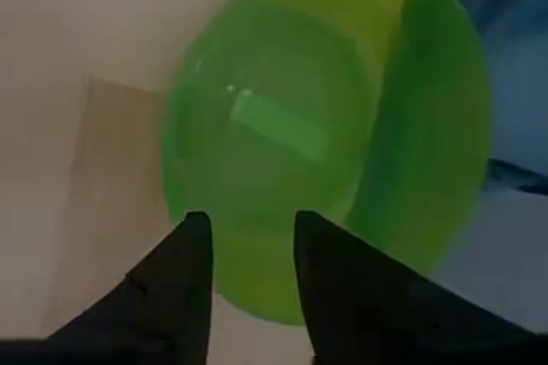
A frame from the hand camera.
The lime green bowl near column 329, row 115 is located 4 in from the end effector's fingertips.
